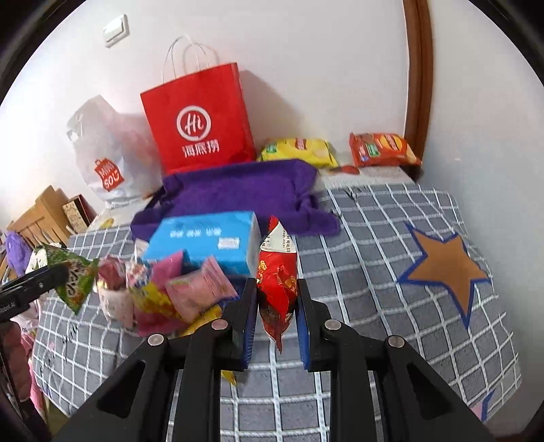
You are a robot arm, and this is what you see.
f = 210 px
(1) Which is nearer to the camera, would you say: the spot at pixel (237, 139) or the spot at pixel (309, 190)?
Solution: spot at pixel (309, 190)
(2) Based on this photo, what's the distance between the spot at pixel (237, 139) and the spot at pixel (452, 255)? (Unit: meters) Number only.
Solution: 0.472
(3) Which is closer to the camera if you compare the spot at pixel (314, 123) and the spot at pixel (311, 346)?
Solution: spot at pixel (311, 346)
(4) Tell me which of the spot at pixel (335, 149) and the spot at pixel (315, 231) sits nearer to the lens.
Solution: spot at pixel (315, 231)
